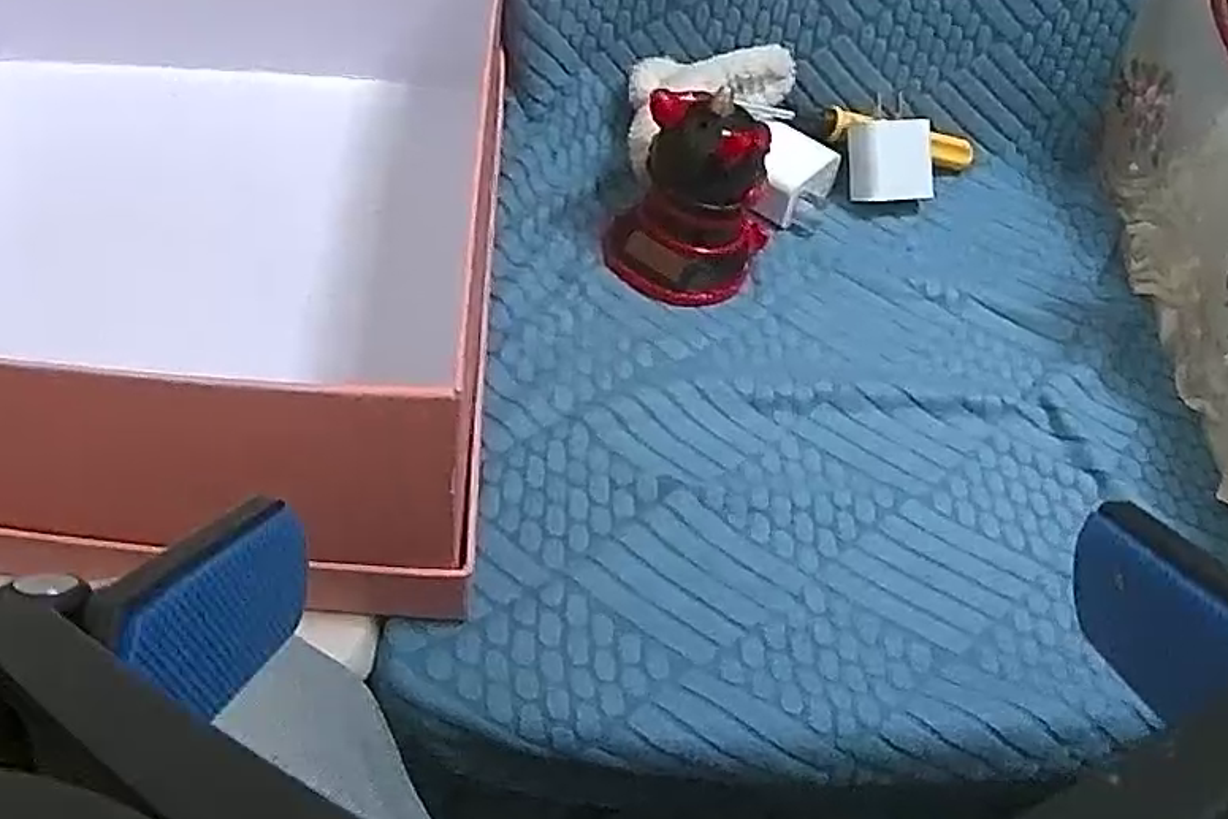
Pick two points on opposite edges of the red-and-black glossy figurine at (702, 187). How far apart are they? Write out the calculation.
Actual span: about 10.4 cm
Opposite edges: (666, 301), (730, 100)
Span in pixels = sqrt((730 - 666)^2 + (301 - 100)^2) = 211 px
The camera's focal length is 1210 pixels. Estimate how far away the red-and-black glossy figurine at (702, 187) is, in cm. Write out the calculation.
Distance = focal length * actual span / span in pixels = 1210 * 10.4 / 211 = 59.6 cm
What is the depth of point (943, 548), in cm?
51.0
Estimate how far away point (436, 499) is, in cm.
38.8
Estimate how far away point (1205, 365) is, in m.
0.601
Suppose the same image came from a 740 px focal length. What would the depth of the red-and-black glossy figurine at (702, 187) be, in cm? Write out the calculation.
Distance = focal length * actual span / span in pixels = 740 * 10.4 / 211 = 36.5 cm
